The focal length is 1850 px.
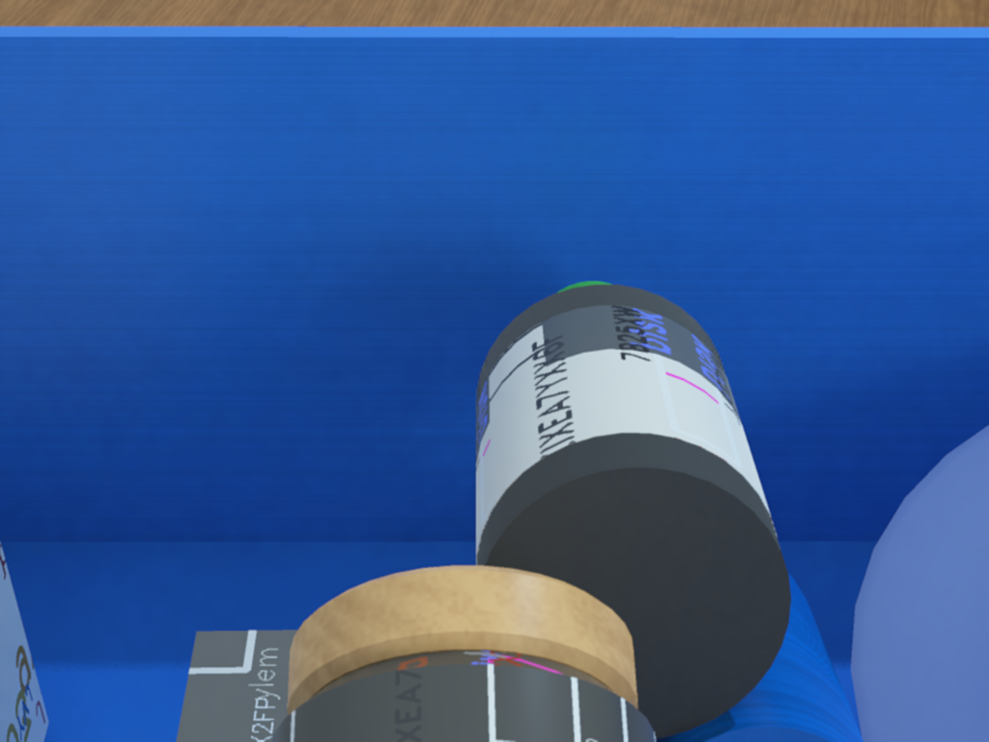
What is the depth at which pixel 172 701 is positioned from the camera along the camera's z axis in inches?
20.06

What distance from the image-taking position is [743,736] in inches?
14.00

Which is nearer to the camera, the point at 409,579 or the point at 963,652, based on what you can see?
the point at 409,579

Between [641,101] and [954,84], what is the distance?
0.266ft

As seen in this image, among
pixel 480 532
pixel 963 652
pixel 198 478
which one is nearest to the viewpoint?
pixel 480 532

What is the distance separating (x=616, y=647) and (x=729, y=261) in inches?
8.91

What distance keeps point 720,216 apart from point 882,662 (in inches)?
5.54

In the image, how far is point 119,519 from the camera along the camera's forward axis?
561 millimetres

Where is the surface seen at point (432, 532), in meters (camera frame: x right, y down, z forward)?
(-0.019, 0.049, 0.564)

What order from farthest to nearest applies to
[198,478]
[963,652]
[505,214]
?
1. [198,478]
2. [505,214]
3. [963,652]

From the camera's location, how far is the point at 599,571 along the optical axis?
1.141 feet

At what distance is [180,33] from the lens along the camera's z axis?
0.473 m

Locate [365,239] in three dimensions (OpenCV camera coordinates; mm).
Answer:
(-35, -36, 505)

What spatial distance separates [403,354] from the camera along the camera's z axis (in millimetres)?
527

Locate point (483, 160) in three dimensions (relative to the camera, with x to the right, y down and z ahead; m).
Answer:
(-0.003, -0.056, 0.492)

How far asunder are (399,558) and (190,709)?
0.527 ft

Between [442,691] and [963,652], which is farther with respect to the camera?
[963,652]

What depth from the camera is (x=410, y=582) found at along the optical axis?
29.3 cm

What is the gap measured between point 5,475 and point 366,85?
17.0 centimetres

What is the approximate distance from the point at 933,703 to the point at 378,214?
19.6 cm

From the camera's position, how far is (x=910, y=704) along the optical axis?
0.406 m

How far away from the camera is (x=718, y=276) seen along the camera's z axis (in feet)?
1.682
